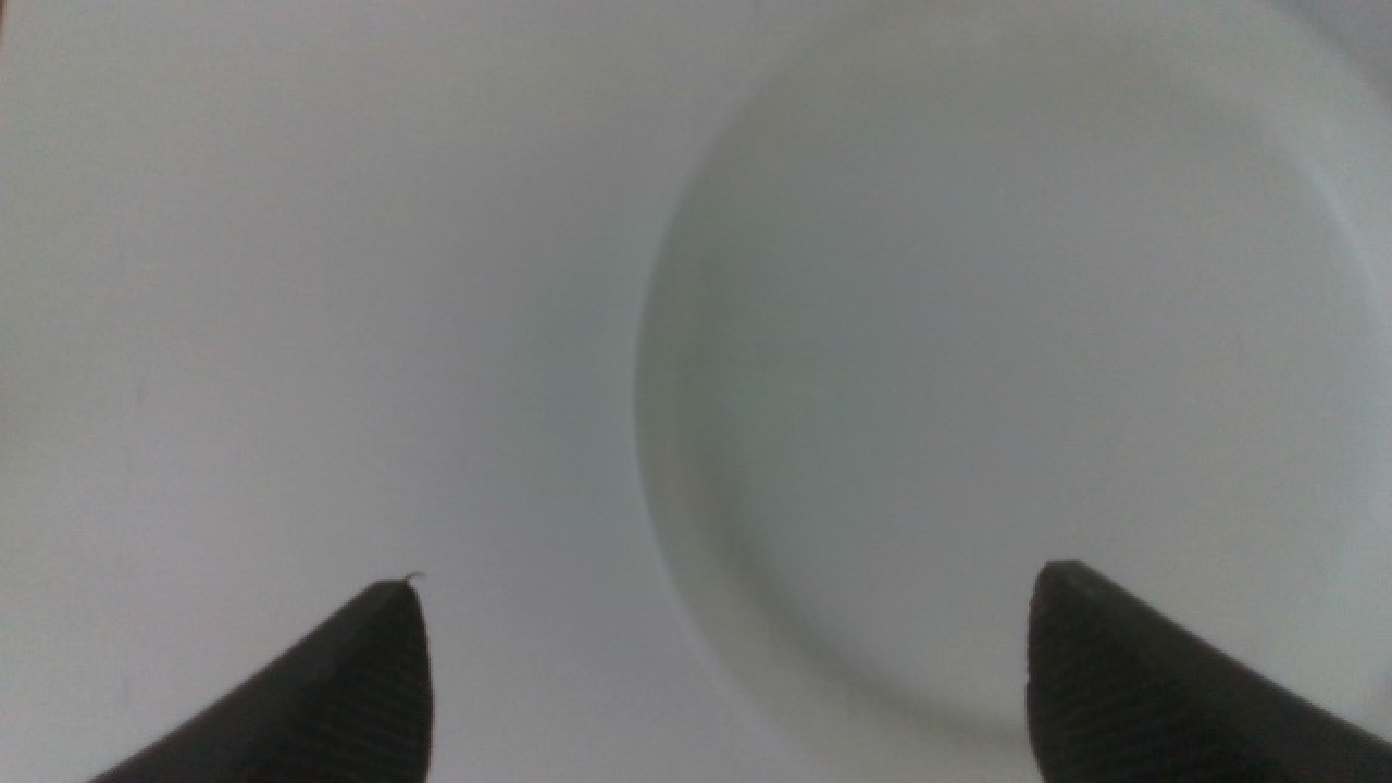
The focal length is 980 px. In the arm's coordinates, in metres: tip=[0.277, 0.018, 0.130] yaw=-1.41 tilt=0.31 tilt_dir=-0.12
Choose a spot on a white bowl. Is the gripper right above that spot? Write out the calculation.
White bowl: pixel (1023, 373)
Where the gripper would land: (674, 498)
Gap right in the picture ≈ 0.082 m
Gap up in the picture ≈ 0.026 m
Picture right, in the arm's axes = (cos(yaw), sin(yaw)) = (cos(-1.41), sin(-1.41)) = (0.160, -0.987)
Picture up, in the arm's axes = (-sin(yaw), cos(yaw)) = (0.987, 0.160)
Move = gap right * picture right + gap up * picture up = 0.082 * (0.160, -0.987) + 0.026 * (0.987, 0.160) = (0.039, -0.077) m
New position = tip + move = (0.277, 0.018) + (0.039, -0.077) = (0.316, -0.059) m
Distance to move = sqrt(0.039^2 + (-0.077)^2) = 0.086 m
Lined up (within 0.02 m)? 0.086 >= 0.02, so no
